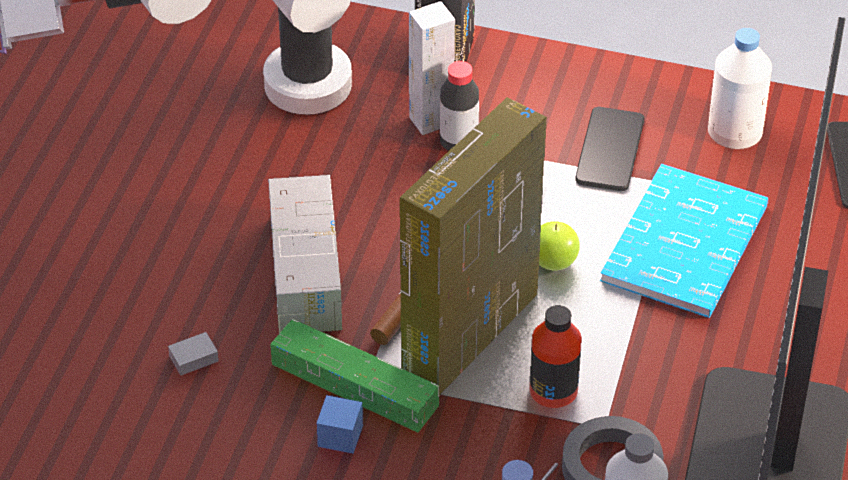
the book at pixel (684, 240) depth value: 287 centimeters
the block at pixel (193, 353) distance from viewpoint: 275 centimeters
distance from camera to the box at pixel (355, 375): 270 centimeters
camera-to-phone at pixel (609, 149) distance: 299 centimeters
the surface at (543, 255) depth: 283 centimeters
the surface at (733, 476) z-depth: 263 centimeters
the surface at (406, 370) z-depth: 273 centimeters
